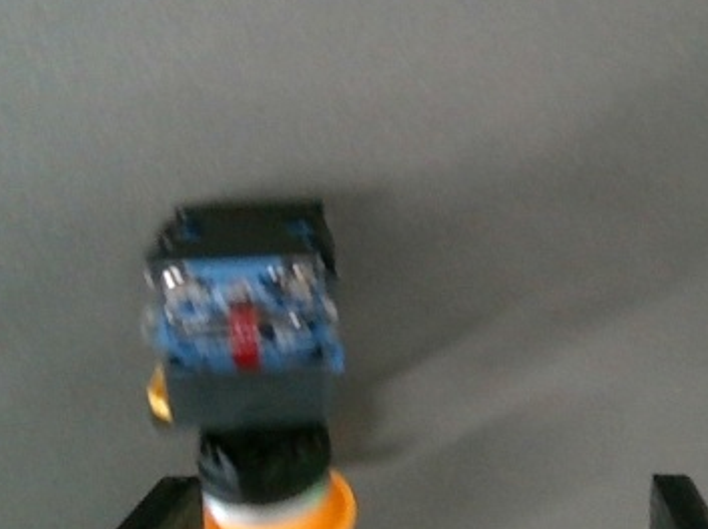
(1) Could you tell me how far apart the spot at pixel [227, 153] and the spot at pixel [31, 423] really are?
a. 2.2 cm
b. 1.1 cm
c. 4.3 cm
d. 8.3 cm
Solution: d
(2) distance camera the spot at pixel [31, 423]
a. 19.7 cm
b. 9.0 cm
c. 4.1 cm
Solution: a
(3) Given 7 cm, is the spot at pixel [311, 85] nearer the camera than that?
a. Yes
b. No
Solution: b
